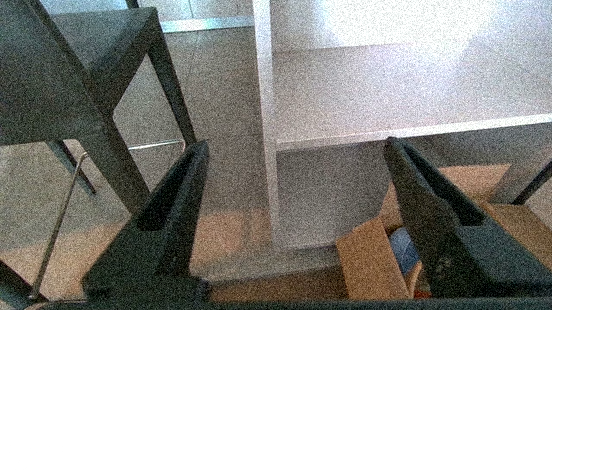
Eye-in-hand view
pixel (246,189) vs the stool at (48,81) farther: Pixel (246,189)
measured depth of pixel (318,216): 71.7 cm
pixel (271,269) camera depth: 74.7 cm
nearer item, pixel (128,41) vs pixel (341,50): Pixel (128,41)
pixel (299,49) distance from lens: 66.7 cm
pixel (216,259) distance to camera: 77.4 cm
